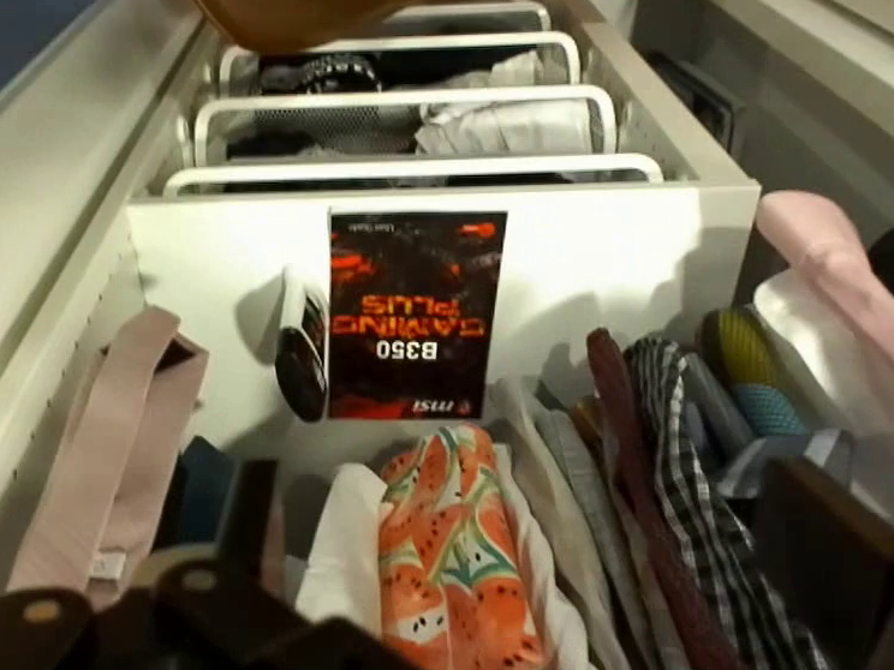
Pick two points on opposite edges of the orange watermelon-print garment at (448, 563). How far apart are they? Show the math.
Physical span ≈ 10.1 cm
Endpoints: (381, 581), (516, 546)
Span in pixels = sqrt((516 - 381)^2 + (581 - 546)^2) = 139 px
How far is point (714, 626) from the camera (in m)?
0.458
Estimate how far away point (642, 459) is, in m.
0.571
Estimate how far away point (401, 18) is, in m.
1.120
